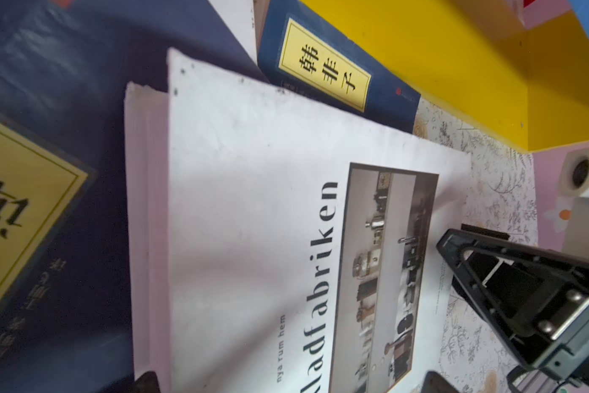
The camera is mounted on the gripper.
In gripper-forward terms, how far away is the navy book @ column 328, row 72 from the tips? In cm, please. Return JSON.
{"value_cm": 17.6}

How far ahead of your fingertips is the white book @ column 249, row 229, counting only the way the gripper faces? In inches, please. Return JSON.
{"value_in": 1.2}

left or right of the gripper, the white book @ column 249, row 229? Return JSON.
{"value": "left"}

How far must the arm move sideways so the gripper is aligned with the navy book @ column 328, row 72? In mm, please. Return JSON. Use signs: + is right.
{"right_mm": 30}

